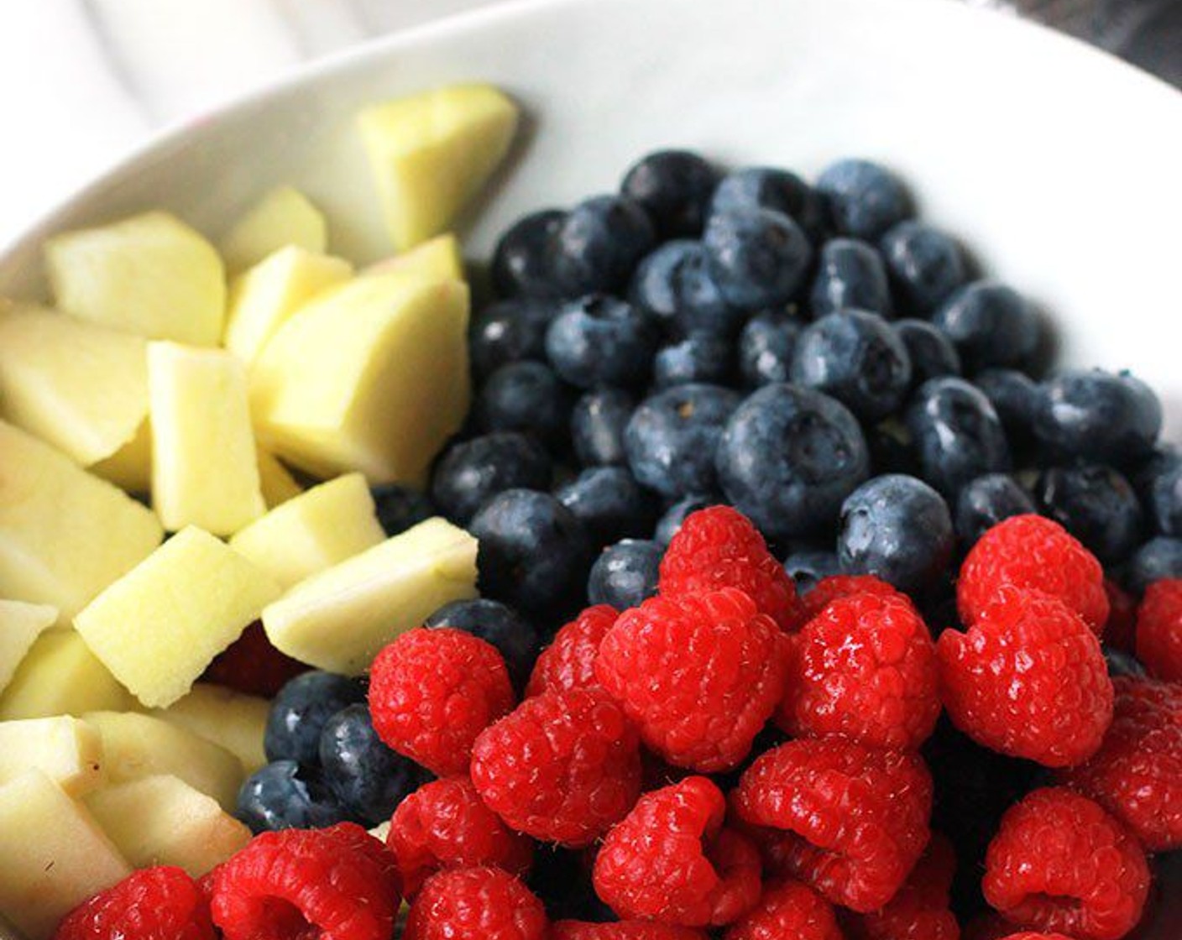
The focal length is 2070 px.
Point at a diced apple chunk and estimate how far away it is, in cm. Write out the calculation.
Position in the image: (367, 379)
Opposite edges: (265, 446), (466, 309)
Size in the image = √((466 - 265)² + (446 - 309)²) = 243 px
Actual size ≈ 3.0 cm
Distance = focal length · actual size / size in the image = 2070 · 3.0 / 243 = 25.6 cm
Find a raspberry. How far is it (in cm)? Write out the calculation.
Position in the image: (840, 816)
Opposite edges: (748, 769), (918, 853)
Size in the image = √((918 - 748)² + (853 - 769)²) = 190 px
Actual size ≈ 1.8 cm
Distance = focal length · actual size / size in the image = 2070 · 1.8 / 190 = 19.6 cm
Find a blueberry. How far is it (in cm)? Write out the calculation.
Position in the image: (791, 459)
Opposite edges: (774, 537), (805, 388)
Size in the image = √((805 - 774)² + (537 - 388)²) = 152 px
Actual size ≈ 1.7 cm
Distance = focal length · actual size / size in the image = 2070 · 1.7 / 152 = 23.2 cm
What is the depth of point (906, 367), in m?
0.25
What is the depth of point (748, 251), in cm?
25.8
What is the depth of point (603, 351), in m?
0.26
